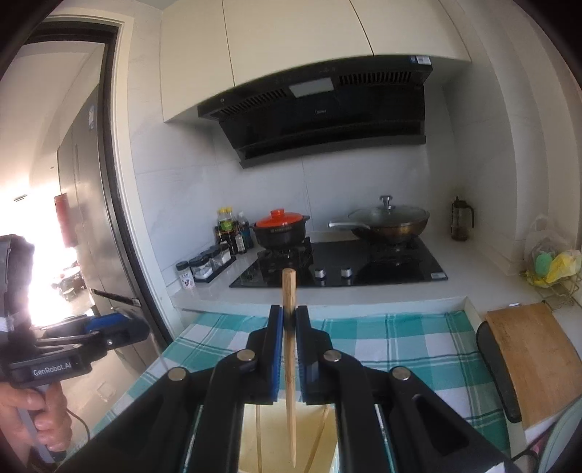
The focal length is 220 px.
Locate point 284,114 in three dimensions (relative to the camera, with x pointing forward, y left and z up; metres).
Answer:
(0.803, 0.013, 0.571)

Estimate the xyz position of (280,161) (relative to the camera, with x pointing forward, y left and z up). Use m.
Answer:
(1.067, 0.034, 0.460)

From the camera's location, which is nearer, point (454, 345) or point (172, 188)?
point (454, 345)

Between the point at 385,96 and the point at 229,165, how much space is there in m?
0.87

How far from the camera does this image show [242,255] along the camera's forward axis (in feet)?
3.73

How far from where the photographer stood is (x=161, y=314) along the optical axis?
76.7cm

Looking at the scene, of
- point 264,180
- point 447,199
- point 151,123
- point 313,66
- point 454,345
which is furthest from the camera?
point 264,180

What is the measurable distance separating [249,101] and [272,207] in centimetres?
57.5

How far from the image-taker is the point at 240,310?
2.283 ft

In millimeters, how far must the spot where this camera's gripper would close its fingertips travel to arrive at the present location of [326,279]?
615

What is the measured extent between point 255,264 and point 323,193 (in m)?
0.48

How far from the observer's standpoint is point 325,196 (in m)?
1.07

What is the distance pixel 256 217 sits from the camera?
47.58 inches

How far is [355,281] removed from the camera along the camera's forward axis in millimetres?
677

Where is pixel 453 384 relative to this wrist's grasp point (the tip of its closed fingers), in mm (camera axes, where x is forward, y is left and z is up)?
(166, -331, -230)

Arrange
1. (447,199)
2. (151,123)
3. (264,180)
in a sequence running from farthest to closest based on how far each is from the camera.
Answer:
1. (264,180)
2. (447,199)
3. (151,123)

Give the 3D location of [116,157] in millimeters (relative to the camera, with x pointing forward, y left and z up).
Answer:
(568, 606, 336)

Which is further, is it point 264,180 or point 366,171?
point 264,180

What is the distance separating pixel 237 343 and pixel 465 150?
1159 mm

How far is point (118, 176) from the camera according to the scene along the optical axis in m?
0.59

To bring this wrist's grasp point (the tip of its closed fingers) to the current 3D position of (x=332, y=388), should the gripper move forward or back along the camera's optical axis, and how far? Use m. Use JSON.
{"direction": "back", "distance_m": 0.056}

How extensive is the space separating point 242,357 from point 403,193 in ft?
3.54

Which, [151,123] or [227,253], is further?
[227,253]

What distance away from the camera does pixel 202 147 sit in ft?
3.38

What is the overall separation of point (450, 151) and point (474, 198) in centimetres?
27.7

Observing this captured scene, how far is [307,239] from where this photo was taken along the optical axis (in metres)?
0.98

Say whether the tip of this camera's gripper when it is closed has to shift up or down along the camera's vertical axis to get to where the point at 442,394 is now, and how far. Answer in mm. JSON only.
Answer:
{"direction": "down", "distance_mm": 239}
